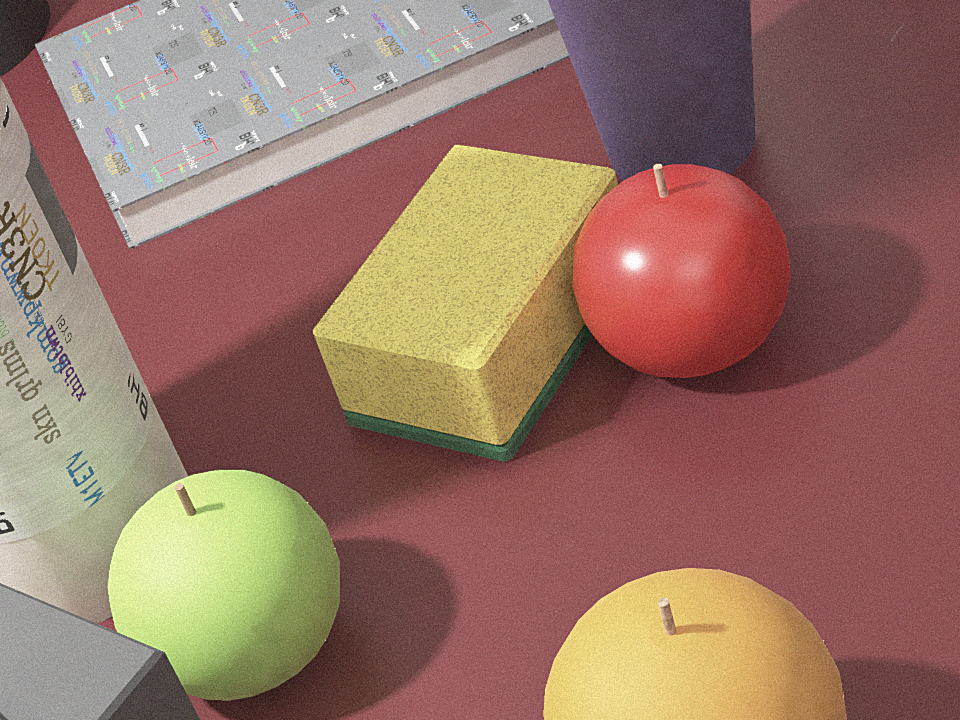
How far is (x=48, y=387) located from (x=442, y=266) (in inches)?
4.97

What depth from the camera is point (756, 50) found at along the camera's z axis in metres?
0.724

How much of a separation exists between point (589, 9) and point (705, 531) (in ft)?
0.539

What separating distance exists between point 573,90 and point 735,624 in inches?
12.18

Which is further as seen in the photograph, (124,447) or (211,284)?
(211,284)

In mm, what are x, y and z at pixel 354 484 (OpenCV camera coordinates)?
(-37, 37, 614)

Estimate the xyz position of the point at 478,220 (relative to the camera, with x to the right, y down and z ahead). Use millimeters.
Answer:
(0, -42, 625)

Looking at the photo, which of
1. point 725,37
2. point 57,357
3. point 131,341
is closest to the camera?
point 57,357

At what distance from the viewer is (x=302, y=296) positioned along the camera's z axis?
683 mm

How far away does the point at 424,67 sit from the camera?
28.78 inches

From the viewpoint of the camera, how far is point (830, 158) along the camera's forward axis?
673 mm

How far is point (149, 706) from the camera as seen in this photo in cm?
41.6

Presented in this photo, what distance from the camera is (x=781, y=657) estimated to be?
1.513 feet

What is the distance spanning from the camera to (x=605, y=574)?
0.567 m

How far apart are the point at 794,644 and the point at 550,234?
184 millimetres

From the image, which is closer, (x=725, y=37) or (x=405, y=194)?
(x=725, y=37)

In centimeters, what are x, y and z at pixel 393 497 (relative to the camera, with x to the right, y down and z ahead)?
(-2.5, 4.0, 60.7)

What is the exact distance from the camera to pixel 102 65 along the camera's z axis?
2.562 ft

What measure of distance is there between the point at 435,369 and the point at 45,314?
0.112 meters

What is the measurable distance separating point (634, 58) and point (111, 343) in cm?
18.3

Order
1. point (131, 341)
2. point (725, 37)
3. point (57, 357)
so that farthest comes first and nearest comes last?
1. point (131, 341)
2. point (725, 37)
3. point (57, 357)

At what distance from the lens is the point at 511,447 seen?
604mm
